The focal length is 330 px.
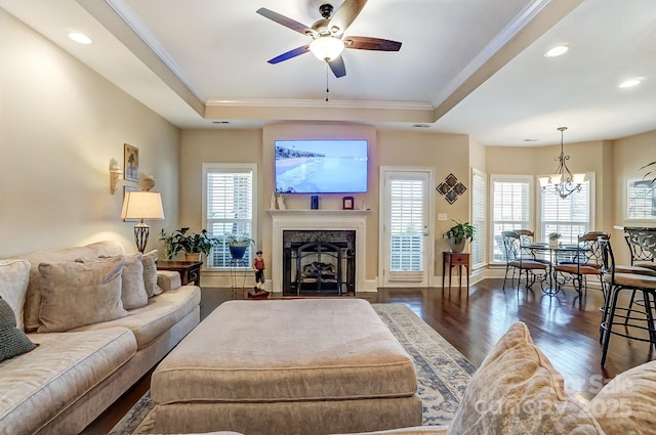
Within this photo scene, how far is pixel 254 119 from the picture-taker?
5.00 metres

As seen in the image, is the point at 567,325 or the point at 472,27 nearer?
the point at 472,27

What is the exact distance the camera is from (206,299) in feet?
15.7

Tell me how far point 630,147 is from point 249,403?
7.28 metres

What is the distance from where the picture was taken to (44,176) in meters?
2.79

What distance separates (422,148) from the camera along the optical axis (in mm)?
5691

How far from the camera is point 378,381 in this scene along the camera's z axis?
166 cm

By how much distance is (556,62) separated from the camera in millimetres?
3123

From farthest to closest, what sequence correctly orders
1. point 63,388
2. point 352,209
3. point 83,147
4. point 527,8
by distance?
point 352,209 > point 83,147 > point 527,8 > point 63,388

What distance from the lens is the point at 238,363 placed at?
5.48ft

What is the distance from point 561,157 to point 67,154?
7.30 meters

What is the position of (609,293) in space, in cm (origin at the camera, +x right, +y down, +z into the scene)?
(258, 69, 299)

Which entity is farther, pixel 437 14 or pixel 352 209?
pixel 352 209

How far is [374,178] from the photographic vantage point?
217 inches

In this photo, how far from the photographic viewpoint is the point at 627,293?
17.7 feet

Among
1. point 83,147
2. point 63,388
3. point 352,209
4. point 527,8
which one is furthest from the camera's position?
point 352,209

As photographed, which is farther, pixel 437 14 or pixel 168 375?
pixel 437 14

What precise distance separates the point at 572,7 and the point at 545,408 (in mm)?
2914

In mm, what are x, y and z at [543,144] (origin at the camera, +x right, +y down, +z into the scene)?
(4202, -1417, 6363)

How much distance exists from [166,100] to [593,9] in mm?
4368

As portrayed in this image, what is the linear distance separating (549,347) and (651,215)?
416 cm

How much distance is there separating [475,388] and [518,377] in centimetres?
12

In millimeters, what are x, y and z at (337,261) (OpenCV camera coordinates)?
(159, 720, 5340)
